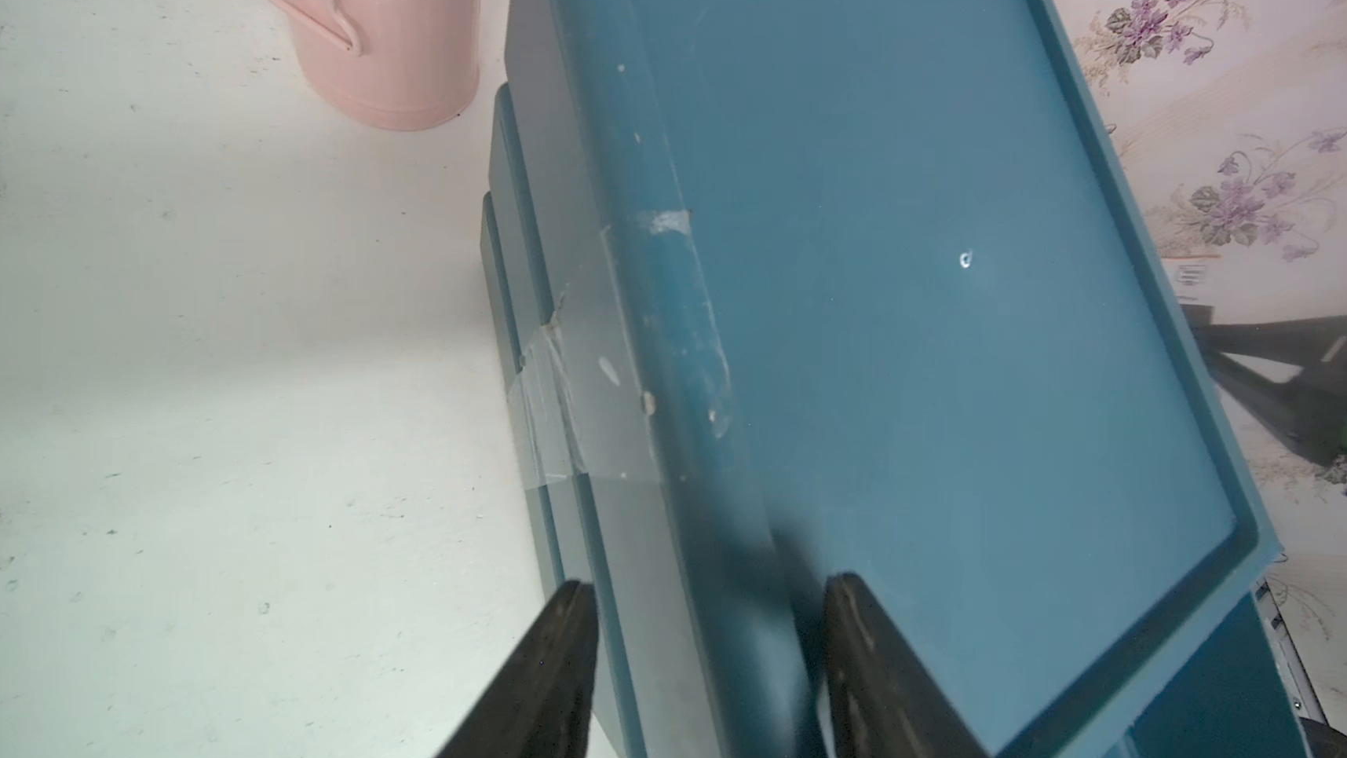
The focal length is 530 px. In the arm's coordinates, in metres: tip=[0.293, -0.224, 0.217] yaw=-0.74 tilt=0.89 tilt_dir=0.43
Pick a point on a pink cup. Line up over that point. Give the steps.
Pink cup: pixel (384, 16)
Going straight down, the gripper lands at: (712, 601)
Error right in the picture ≈ -0.096 m
Error up in the picture ≈ 0.202 m
Picture right, in the arm's axes = (cos(yaw), sin(yaw)) = (cos(-0.74), sin(-0.74)) = (0.738, -0.674)
Picture up, in the arm's axes = (-sin(yaw), cos(yaw)) = (0.674, 0.738)
Move = error right × picture right + error up × picture up = -0.096 × (0.738, -0.674) + 0.202 × (0.674, 0.738) = (0.065, 0.214) m
New position = tip + move = (0.293, -0.224) + (0.065, 0.214) = (0.358, -0.010) m
Distance to move = √(0.065² + 0.214²) = 0.224 m
Lined up before the move (within 0.02 m)? 0.224 ≥ 0.02, so no
